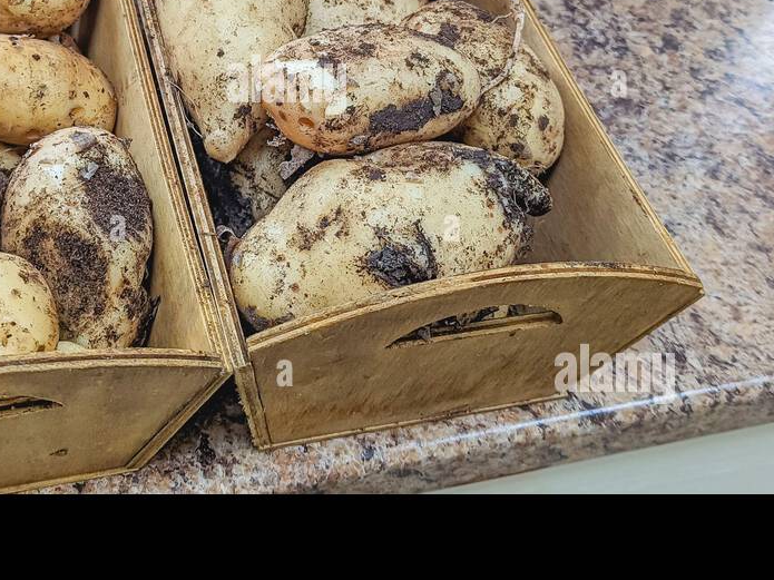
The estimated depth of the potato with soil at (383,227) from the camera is 53.6cm.
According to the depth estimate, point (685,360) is 60.8cm from the camera.
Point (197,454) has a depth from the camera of 55.9cm.
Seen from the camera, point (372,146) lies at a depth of 56.9cm.
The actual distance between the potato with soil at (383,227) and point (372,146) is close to 4.6cm.
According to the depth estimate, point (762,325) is 62.7cm from the camera.
